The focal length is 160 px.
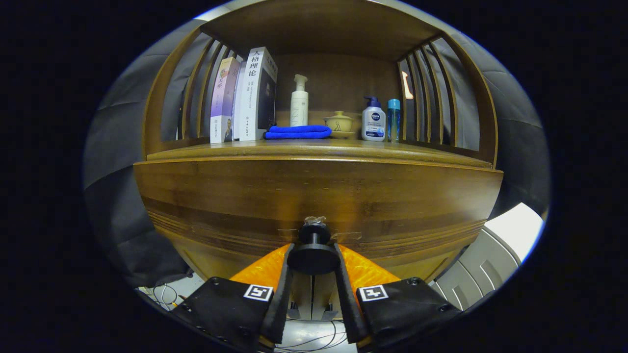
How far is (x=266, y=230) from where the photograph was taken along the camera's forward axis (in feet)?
0.517

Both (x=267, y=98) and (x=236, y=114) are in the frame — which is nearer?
(x=236, y=114)

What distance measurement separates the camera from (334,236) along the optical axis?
6.14 inches

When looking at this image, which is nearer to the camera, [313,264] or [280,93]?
[313,264]

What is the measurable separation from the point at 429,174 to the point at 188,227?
0.307 meters

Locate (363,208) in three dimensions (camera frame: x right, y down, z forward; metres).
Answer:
(0.043, 0.027, 0.144)

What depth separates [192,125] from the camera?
247 millimetres

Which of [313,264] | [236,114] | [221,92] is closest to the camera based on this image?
[313,264]

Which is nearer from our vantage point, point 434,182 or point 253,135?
point 434,182

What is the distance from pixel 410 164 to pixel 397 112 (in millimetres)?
334

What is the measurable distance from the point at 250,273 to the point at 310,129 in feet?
1.005

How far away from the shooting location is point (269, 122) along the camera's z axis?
1.216 ft

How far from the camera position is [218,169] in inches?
5.40

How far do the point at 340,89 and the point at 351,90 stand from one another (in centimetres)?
3.5

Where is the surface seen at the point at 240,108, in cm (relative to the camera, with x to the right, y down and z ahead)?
(-15.6, -17.2, 26.4)

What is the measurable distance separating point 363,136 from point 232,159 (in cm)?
34.4

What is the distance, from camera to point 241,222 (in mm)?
156

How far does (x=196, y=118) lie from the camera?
0.257 metres

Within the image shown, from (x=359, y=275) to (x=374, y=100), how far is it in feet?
1.437

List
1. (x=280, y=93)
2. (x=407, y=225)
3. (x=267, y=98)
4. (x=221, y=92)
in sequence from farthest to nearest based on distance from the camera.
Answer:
(x=280, y=93) > (x=267, y=98) > (x=221, y=92) > (x=407, y=225)

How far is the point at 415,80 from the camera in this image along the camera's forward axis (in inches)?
12.00

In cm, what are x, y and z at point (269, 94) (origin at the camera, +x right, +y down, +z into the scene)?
(-12.5, -26.5, 34.5)

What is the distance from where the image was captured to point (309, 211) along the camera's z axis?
0.487 feet
